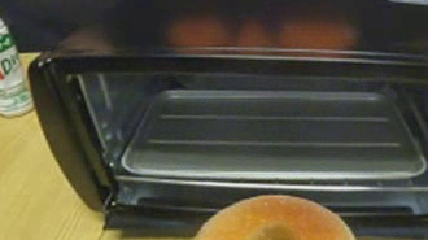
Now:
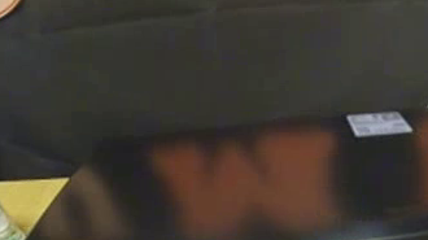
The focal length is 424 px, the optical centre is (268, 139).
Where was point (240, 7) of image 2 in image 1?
out of view
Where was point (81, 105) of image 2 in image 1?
out of view
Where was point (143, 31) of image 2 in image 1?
out of view
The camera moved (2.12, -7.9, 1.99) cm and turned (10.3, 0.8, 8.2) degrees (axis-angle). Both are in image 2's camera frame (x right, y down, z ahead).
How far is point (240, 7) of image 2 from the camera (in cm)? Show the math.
In image 1: out of view, so can't triangulate
Estimated depth ≈ 70.4 cm
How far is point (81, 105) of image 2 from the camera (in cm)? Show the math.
In image 1: out of view, so can't triangulate
Estimated depth ≈ 80.9 cm
